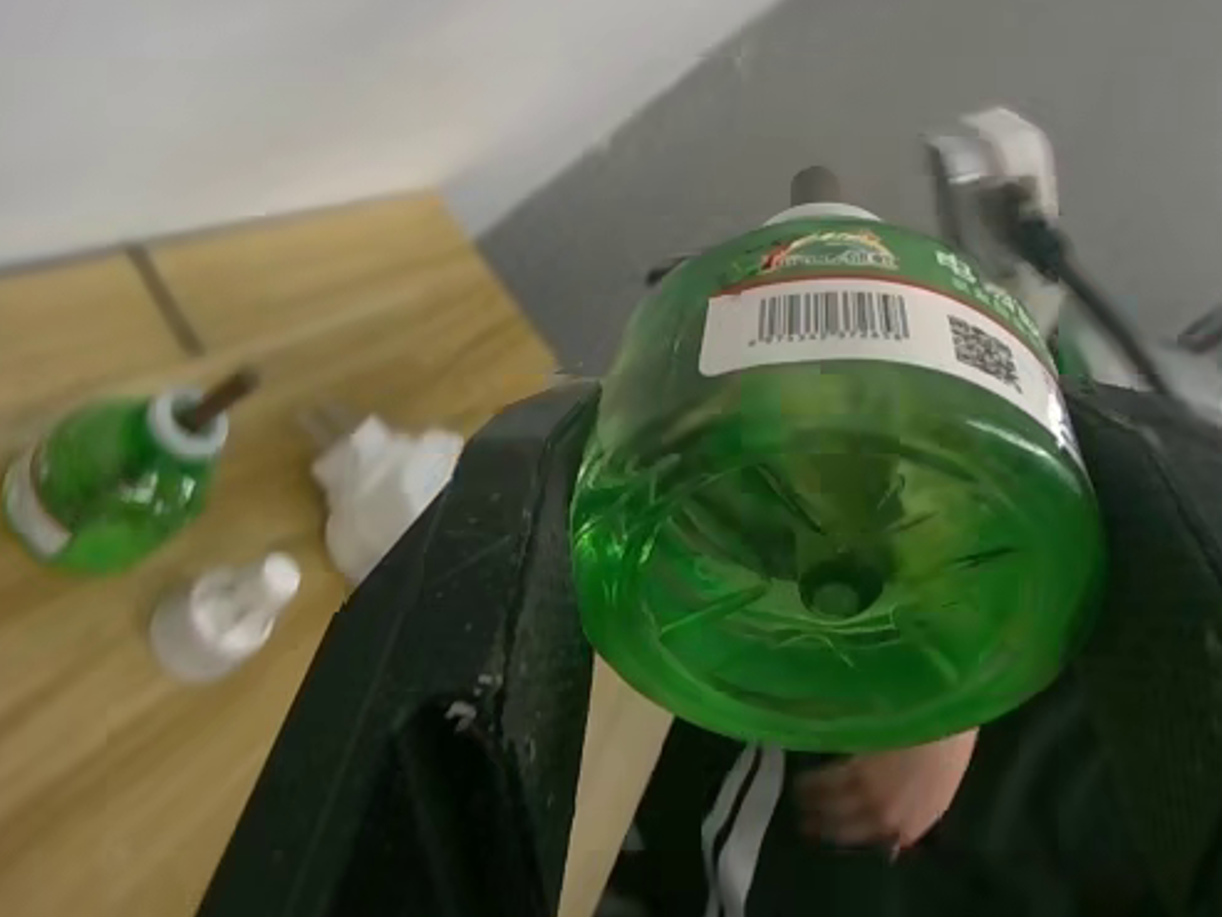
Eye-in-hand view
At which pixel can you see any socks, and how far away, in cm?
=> I can't tell, because I don't see any socks.
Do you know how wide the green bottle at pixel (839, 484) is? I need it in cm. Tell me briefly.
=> Width-wise, the green bottle at pixel (839, 484) comes in at 4 centimetres.
